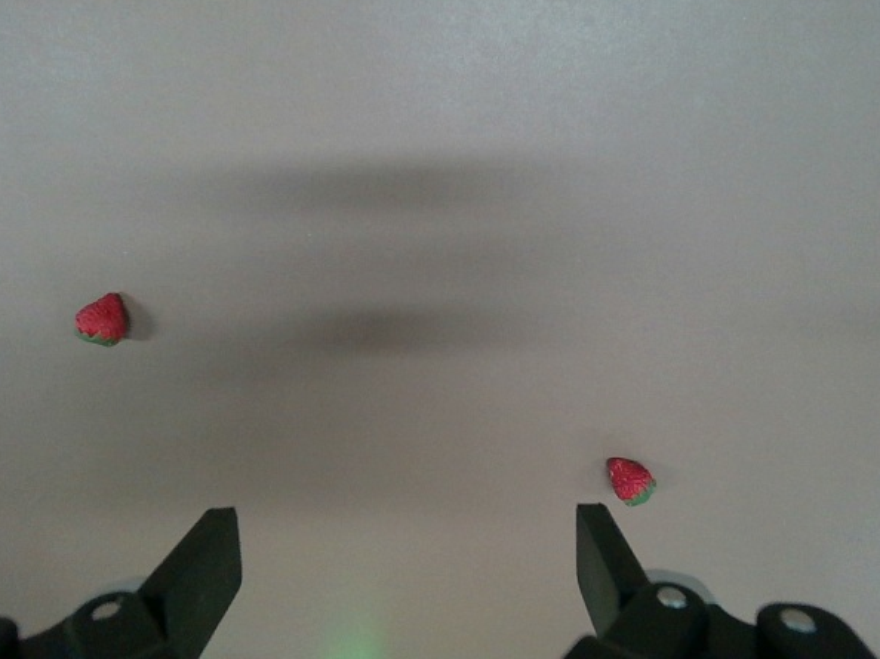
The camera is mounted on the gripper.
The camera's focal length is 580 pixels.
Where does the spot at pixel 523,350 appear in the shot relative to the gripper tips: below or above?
Above.
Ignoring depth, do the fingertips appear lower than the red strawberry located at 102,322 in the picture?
Yes.
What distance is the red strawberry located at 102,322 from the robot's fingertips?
13.2 inches.
